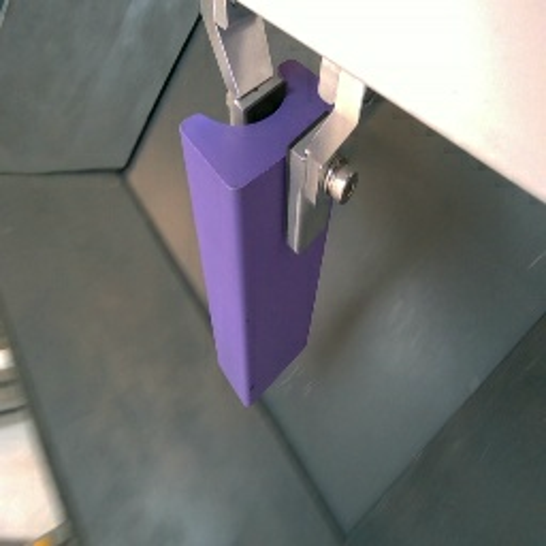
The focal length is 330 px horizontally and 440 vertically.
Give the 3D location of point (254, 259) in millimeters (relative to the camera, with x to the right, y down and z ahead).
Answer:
(-5, -5, 145)

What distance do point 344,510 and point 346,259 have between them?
0.202 m

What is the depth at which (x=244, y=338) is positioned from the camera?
0.583 ft

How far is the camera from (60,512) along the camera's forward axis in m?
0.337

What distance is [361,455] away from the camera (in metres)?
0.346

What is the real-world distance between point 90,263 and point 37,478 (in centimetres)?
21.3

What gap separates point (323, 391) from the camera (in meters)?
0.369

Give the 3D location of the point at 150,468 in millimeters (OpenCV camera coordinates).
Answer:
(-124, 156, 353)

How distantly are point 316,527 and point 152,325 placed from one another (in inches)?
10.27

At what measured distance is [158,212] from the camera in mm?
500

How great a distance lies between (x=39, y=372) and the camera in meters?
0.386

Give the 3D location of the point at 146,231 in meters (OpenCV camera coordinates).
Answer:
(-0.180, -0.047, 0.495)

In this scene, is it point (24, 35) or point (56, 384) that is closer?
point (56, 384)

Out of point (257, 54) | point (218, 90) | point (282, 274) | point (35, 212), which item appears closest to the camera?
point (257, 54)

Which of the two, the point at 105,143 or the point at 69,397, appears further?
the point at 105,143

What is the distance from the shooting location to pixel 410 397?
32.8 cm

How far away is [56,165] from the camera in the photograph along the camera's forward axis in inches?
20.57

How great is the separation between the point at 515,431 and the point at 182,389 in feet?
1.059

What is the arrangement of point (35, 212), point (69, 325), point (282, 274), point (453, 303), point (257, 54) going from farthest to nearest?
point (35, 212) → point (69, 325) → point (453, 303) → point (282, 274) → point (257, 54)

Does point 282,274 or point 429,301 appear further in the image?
point 429,301

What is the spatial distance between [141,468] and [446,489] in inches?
11.62

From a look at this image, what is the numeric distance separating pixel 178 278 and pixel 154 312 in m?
0.050

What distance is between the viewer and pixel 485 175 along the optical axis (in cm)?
30.8
